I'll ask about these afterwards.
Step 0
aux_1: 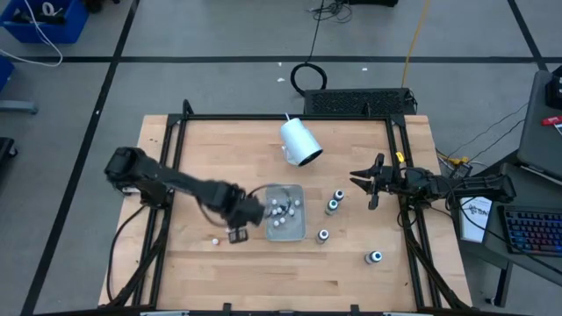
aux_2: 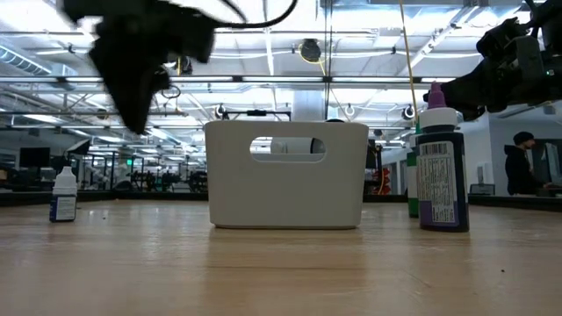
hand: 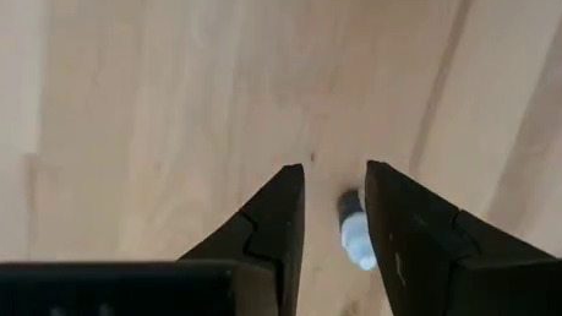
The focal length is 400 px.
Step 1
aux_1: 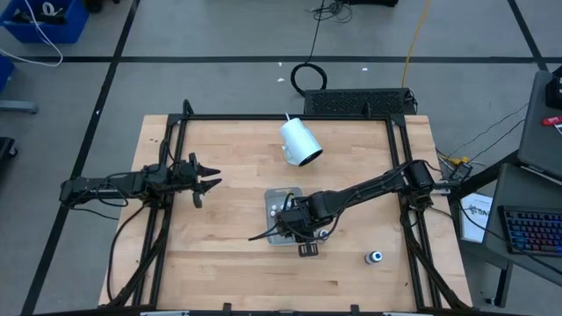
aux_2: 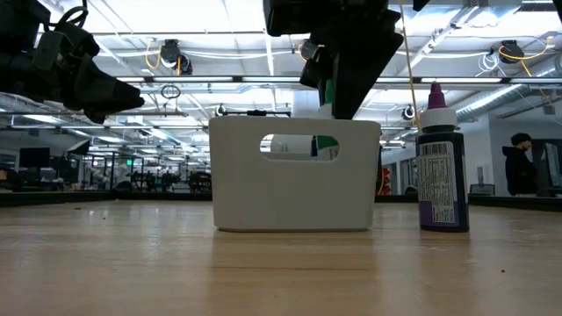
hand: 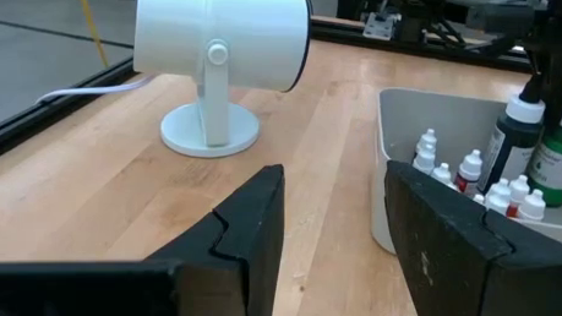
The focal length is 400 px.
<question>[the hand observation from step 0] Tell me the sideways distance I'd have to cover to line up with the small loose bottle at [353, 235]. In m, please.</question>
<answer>Right by 0.016 metres.</answer>
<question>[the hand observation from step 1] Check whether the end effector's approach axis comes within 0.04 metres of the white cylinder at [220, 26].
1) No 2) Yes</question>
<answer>1) No</answer>
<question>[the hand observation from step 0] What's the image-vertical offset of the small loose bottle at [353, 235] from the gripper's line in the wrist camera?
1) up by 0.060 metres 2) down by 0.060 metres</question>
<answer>2) down by 0.060 metres</answer>
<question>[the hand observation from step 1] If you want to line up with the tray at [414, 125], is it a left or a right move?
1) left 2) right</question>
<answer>2) right</answer>
